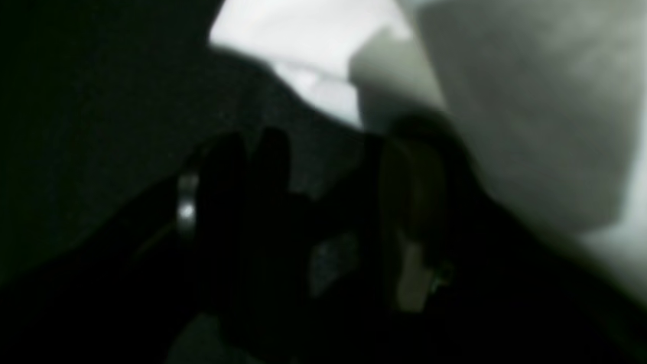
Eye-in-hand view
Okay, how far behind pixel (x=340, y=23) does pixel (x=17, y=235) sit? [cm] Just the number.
11.2

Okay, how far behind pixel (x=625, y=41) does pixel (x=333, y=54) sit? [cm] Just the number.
3.1

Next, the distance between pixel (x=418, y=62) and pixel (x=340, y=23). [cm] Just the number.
2.4

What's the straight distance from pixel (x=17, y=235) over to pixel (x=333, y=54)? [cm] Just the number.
20.8

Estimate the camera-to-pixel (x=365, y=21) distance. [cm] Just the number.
10.4

